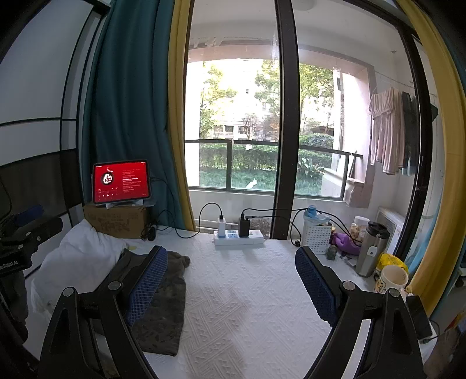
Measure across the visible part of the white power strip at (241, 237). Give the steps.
Actual span: about 18.6 cm
Edges: (213, 238), (263, 237)
Apparent span = sqrt((263 - 213)^2 + (238 - 237)^2) = 50 px
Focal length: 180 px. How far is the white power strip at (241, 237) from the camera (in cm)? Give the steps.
Distance from the camera = focal length * actual span / apparent span = 180 * 18.6 / 50 = 67.0 cm
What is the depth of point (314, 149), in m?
1.97
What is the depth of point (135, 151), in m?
0.67
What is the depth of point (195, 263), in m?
0.53
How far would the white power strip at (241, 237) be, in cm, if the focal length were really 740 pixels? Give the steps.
Distance from the camera = focal length * actual span / apparent span = 740 * 18.6 / 50 = 275.3 cm
